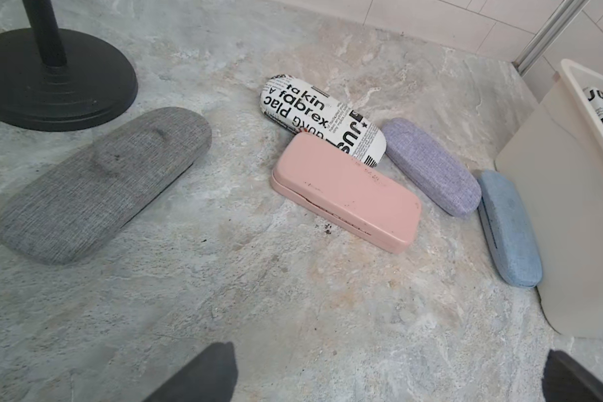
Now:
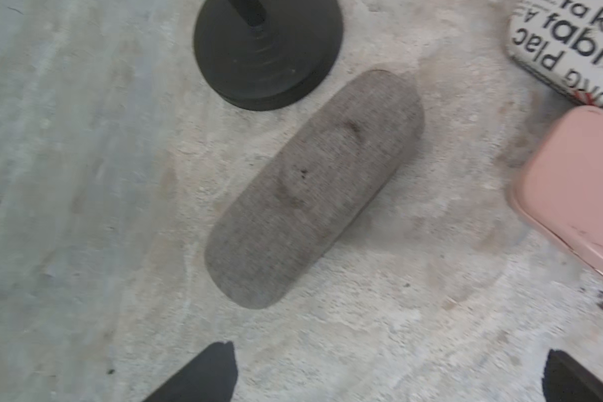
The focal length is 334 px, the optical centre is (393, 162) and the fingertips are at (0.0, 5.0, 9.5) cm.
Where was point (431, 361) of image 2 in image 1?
[227, 284]
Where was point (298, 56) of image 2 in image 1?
[99, 92]
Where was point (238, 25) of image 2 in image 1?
[35, 63]
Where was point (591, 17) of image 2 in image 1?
[301, 94]
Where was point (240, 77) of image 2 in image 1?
[32, 100]
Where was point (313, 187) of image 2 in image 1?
[126, 165]
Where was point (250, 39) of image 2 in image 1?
[46, 74]
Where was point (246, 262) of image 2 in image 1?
[57, 217]
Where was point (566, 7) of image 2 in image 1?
[289, 88]
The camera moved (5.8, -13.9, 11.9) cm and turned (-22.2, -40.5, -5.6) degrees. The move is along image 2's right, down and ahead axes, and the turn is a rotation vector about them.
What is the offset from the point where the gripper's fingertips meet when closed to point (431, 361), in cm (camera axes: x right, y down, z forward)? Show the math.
Match in image 1: (227, 284)
Lens distortion: small
Corrected for the turn = (227, 284) rotated by (22.2, 40.5, 5.6) degrees = (478, 137)
Shift in y = 137 - 361 = -224 px
Pixels from centre = 137 - 162 = -25 px
Depth = (focal length × move down - pixels from centre × move ahead) / shift = (334 × (-13.9) - (-25) × 11.9) / (-224) = (-4642.6 - (-297.5)) / (-224) = -4345.1 / (-224) = 19.4 cm
Right of the camera ≈ 2.2 cm
Down from the camera ≈ 10.8 cm
Offset = (right, down, depth) - fingertips = (2.2, 10.8, 19.4) - (0.0, 5.0, 9.5) = (2.2, 5.8, 9.9) cm
Between the fingers? no
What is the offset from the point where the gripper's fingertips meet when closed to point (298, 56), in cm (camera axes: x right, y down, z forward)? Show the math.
Match in image 1: (99, 92)
Lens distortion: small
Corrected for the turn = (99, 92) rotated by (22.2, 40.5, 5.6) degrees = (385, -40)
Shift in y = -40 - 56 = -96 px
Pixels from centre = -40 - 162 = -202 px
Depth = (focal length × move down - pixels from centre × move ahead) / shift = (334 × (-13.9) - (-202) × 11.9) / (-96) = (-4642.6 - (-2403.8)) / (-96) = -2238.8 / (-96) = 23.3 cm
Right of the camera ≈ -6.7 cm
Down from the camera ≈ -7.0 cm
Offset = (right, down, depth) - fingertips = (-6.7, -7.0, 23.3) - (0.0, 5.0, 9.5) = (-6.7, -12.0, 13.8) cm
Between the fingers? no
